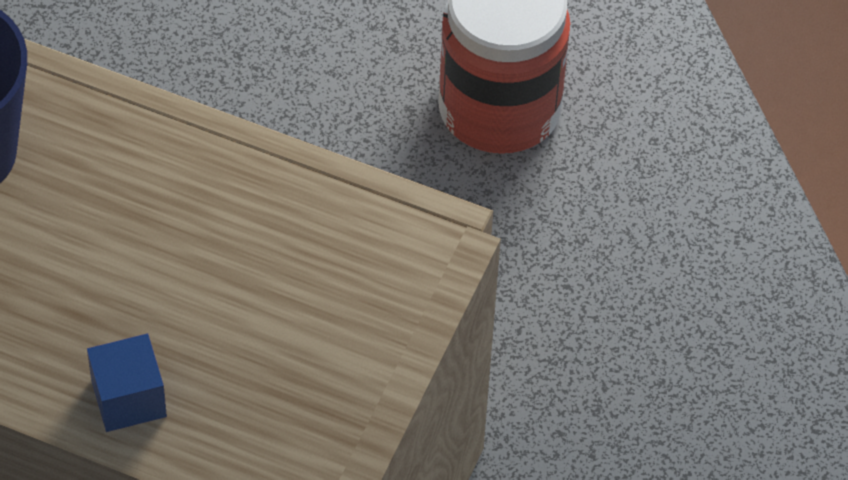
how far away is the block at pixel [127, 382] from the camera in this shot
Reply in plain English.

Relative to the camera, the block at pixel [127, 382] sits at a depth of 1.37 m.

what depth is the spot at pixel [77, 196] at
Reply in plain English.

From where the picture was taken, the spot at pixel [77, 196] is about 1.46 m away.

Which is at a greater distance from the camera, the spot at pixel [138, 398] or the spot at pixel [801, 20]? Reply in plain English.

Of the spot at pixel [138, 398] and the spot at pixel [801, 20], the camera is farther from the spot at pixel [801, 20].

ok so the spot at pixel [281, 205] and the spot at pixel [551, 100], which one is further away from the camera in this shot
Reply in plain English.

Between the spot at pixel [551, 100] and the spot at pixel [281, 205], the one that lies farther from the camera is the spot at pixel [551, 100].

Quick check: how far is the block at pixel [127, 382] from the spot at pixel [77, 196]? Reply in plain English.

The distance of the block at pixel [127, 382] from the spot at pixel [77, 196] is about 0.13 m.

I'd like to know which is nearer the camera: the spot at pixel [403, 342] or the spot at pixel [452, 101]. Reply in plain English.

Between the spot at pixel [403, 342] and the spot at pixel [452, 101], the one that comes first in depth is the spot at pixel [403, 342].

Could you work out the distance between the spot at pixel [403, 342] and the spot at pixel [452, 101]? Reply in plain English.

The Euclidean distance from the spot at pixel [403, 342] to the spot at pixel [452, 101] measures 0.32 m.

